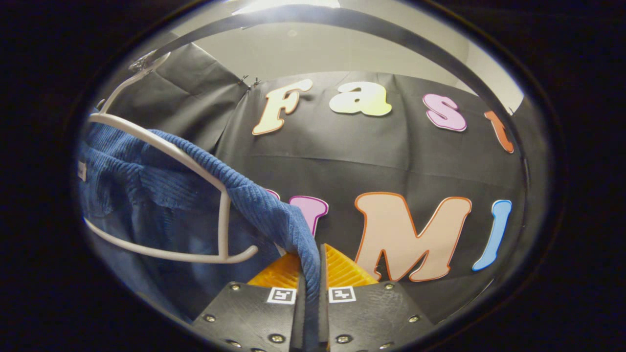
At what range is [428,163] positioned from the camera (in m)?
0.362

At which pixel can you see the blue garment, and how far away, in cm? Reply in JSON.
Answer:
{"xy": [264, 210], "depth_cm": 10.7}

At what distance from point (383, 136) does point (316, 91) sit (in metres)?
0.398

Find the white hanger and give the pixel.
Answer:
(186, 205)

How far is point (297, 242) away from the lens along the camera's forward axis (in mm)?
106

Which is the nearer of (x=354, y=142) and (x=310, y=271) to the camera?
(x=310, y=271)

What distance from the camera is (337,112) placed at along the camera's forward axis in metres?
0.509

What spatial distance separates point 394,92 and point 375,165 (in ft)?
1.333

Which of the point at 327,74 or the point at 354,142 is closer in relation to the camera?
the point at 354,142

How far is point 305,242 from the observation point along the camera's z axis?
109 millimetres

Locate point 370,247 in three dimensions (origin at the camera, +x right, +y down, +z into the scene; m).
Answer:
(0.141, 0.190, 0.337)

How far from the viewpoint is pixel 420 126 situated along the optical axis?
40.5cm

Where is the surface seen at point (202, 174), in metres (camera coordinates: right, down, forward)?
(-0.088, -0.005, 0.099)

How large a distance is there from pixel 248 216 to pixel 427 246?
1.393 ft

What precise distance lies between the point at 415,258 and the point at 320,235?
277 mm

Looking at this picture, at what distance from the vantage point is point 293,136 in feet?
1.733

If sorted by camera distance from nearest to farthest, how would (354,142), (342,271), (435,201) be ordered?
1. (342,271)
2. (435,201)
3. (354,142)

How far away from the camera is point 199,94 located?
0.492 metres

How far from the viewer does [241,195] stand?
10.2cm
